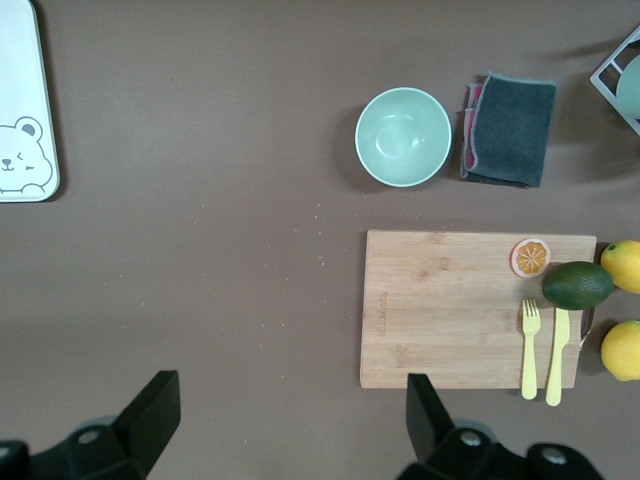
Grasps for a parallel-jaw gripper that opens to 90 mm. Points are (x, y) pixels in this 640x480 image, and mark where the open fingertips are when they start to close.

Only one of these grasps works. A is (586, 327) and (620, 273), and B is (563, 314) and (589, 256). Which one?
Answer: B

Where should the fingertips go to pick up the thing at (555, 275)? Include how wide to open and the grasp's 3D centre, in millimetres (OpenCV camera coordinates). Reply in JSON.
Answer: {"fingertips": [[556, 311], [591, 257]], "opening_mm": 87, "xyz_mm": [348, 60, 530]}

